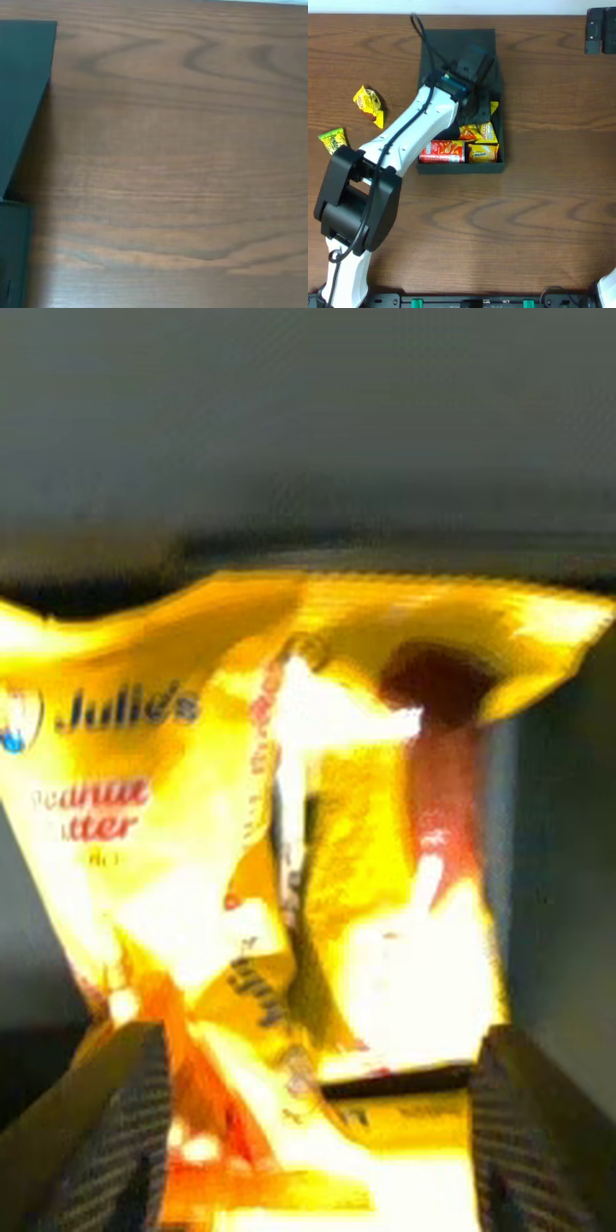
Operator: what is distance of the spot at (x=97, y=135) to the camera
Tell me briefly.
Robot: Relative to the camera, the spot at (x=97, y=135) sits at a depth of 45.9 centimetres.
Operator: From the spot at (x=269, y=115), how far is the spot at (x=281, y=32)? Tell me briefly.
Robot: The spot at (x=281, y=32) lies at a distance from the spot at (x=269, y=115) of about 11.9 centimetres.
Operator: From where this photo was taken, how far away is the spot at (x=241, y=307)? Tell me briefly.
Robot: Measured from the camera, the spot at (x=241, y=307) is 41.3 centimetres away.
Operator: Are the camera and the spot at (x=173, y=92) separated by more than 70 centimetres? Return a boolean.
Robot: False
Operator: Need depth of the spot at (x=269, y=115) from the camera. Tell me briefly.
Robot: The z-distance from the camera to the spot at (x=269, y=115) is 45.5 centimetres.
